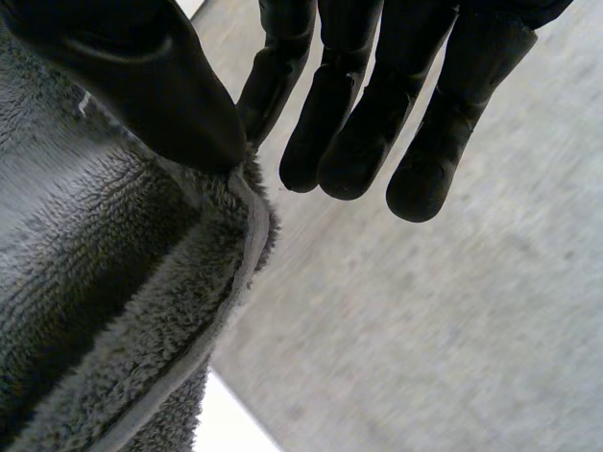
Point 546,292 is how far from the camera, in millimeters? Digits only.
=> 622
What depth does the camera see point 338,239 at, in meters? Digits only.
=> 0.735
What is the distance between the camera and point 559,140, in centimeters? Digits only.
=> 64.5
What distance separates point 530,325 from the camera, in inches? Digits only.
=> 24.5
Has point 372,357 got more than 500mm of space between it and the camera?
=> yes
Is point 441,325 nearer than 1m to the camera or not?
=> yes
